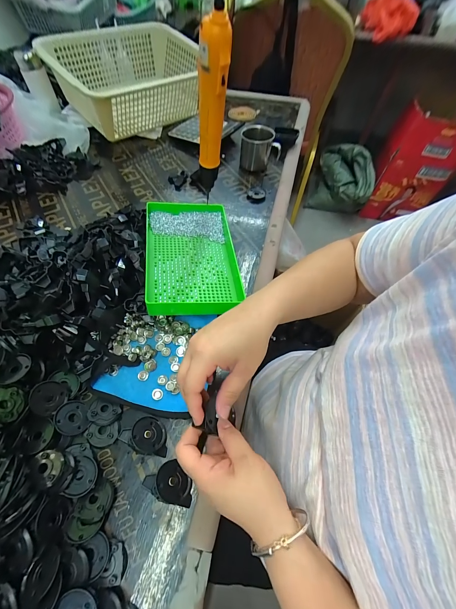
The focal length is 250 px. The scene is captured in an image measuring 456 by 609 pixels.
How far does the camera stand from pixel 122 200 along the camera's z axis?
1.864 ft

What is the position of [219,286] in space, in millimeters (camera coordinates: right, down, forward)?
(-18, -24, 427)

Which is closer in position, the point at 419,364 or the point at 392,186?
the point at 419,364

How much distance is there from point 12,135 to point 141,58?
1.427 feet

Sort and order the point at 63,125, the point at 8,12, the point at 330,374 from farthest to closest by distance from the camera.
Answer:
the point at 8,12 → the point at 63,125 → the point at 330,374

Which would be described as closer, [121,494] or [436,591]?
[436,591]

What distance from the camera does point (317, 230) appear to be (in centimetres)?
150.0

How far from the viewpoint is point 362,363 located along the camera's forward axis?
254mm

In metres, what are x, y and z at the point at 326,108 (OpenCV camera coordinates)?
(0.330, -0.666, 1.015)

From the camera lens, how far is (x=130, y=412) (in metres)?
0.322

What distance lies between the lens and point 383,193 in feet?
4.647

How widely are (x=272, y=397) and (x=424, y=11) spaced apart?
1.458 meters

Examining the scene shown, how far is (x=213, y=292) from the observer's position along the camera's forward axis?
417mm

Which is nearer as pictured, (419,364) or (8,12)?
(419,364)

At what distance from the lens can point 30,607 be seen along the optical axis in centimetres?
18.5

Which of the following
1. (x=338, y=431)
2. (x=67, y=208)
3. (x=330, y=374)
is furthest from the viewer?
(x=67, y=208)

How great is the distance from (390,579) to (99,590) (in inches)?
10.38

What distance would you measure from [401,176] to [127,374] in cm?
152.8

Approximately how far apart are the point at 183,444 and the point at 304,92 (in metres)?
1.185

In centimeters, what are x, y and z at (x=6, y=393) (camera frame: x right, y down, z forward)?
(-26.7, 10.9, 27.3)

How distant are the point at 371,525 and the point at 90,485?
10.98 inches

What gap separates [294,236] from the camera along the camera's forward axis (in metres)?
1.238

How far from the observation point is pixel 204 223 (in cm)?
50.5
